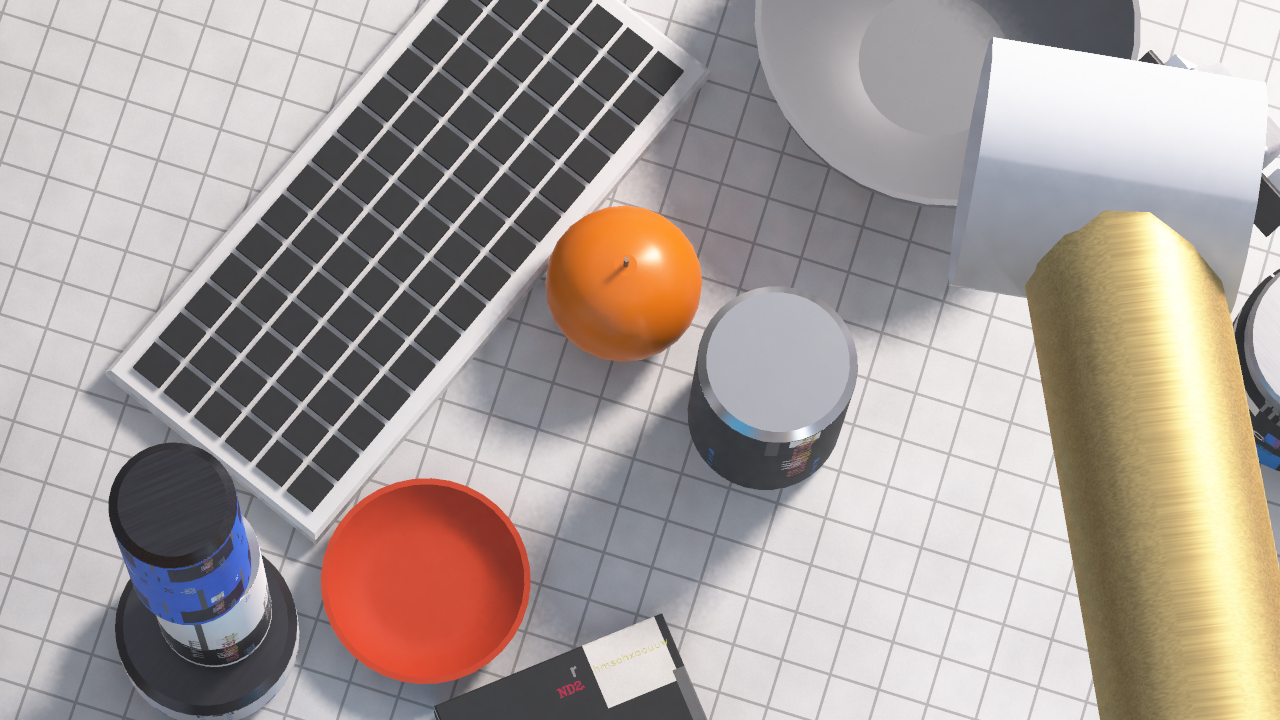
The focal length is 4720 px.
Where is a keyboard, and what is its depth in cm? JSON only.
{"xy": [402, 240], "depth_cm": 226.7}
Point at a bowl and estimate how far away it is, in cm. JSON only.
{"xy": [425, 581], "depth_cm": 224.0}
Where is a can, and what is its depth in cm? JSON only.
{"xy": [771, 387], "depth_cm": 215.9}
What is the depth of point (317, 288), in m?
2.26
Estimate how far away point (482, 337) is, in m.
2.26
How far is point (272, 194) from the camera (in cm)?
227.3
